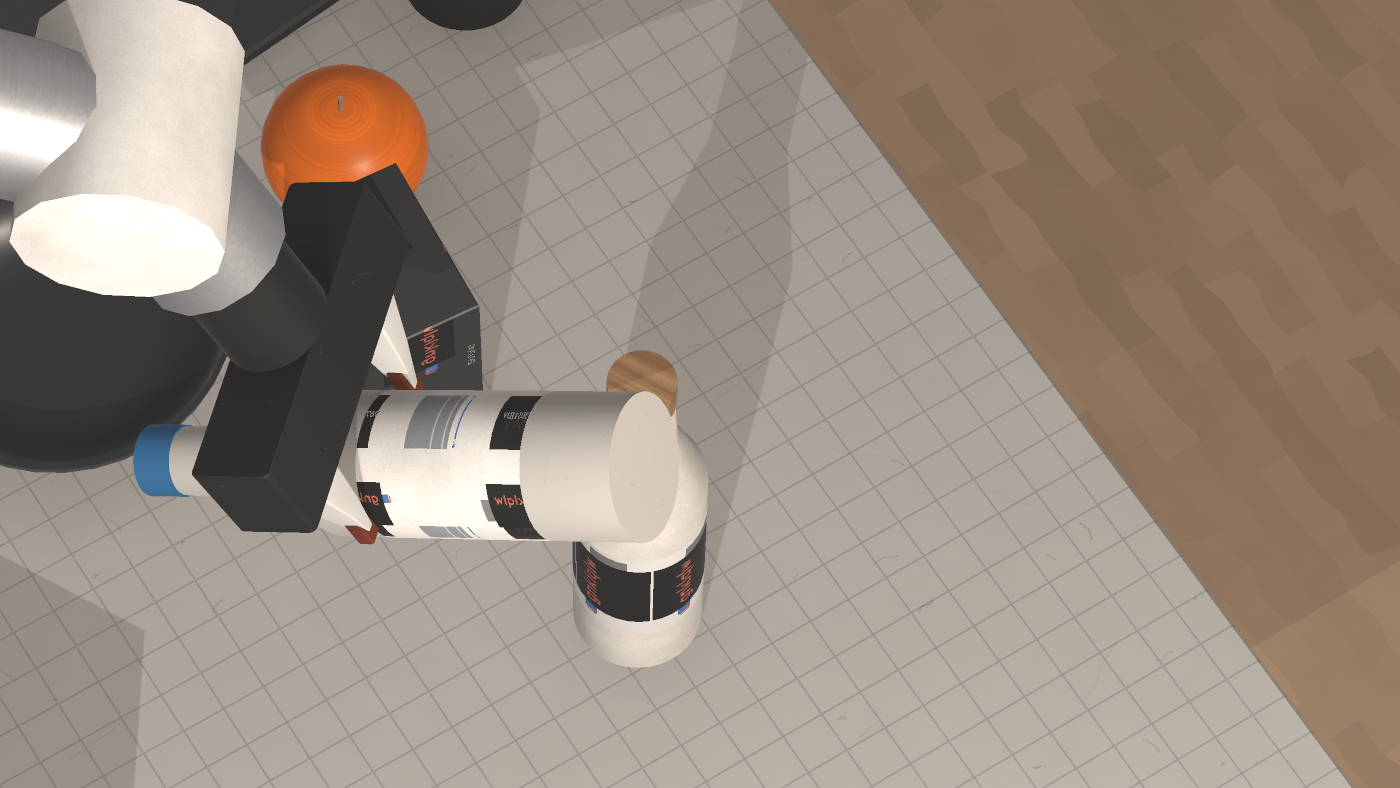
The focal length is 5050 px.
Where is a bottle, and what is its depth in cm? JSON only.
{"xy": [483, 464], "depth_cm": 199.7}
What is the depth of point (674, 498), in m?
2.021
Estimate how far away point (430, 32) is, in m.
2.482
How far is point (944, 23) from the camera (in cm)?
322.6
